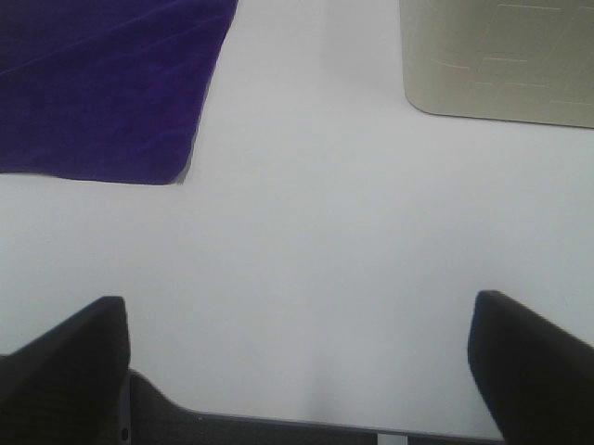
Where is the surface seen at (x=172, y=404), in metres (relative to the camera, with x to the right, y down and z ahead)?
(-0.086, 0.136, 0.321)

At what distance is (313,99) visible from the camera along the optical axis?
0.482 metres

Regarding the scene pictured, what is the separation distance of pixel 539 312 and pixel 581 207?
0.119 meters

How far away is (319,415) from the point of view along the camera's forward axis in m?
0.319

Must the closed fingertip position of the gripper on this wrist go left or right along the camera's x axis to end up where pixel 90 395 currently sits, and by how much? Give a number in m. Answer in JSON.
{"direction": "left", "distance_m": 0.044}

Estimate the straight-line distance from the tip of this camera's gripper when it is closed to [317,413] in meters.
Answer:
0.229

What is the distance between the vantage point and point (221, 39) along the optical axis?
1.717ft

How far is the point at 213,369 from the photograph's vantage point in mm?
334

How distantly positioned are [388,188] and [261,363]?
0.191 m

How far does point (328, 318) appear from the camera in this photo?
0.356 metres

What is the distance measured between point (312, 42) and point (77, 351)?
1.613ft

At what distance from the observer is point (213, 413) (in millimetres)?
319

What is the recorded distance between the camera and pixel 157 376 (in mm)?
330

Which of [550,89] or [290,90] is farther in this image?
[290,90]

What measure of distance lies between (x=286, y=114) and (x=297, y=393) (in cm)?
26.7

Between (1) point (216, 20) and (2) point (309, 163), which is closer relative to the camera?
(2) point (309, 163)

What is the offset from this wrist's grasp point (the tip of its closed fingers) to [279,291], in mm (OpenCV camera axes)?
(-14, 36, 246)

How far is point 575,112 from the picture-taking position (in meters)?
0.449

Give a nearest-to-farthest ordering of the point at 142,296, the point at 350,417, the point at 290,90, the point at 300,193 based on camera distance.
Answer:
1. the point at 350,417
2. the point at 142,296
3. the point at 300,193
4. the point at 290,90

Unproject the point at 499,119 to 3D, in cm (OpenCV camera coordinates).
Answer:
(20.5, -8.9, 47.3)

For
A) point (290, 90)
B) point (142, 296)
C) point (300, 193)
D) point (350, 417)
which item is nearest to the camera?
point (350, 417)

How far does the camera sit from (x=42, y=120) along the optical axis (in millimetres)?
456

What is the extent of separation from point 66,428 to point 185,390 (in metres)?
0.253

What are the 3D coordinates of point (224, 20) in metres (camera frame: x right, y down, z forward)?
(-0.083, -0.211, 0.531)

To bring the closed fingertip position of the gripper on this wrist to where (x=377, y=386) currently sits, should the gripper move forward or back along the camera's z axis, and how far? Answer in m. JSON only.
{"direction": "forward", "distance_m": 0.210}

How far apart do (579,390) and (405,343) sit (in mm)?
279

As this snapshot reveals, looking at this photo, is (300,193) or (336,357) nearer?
(336,357)
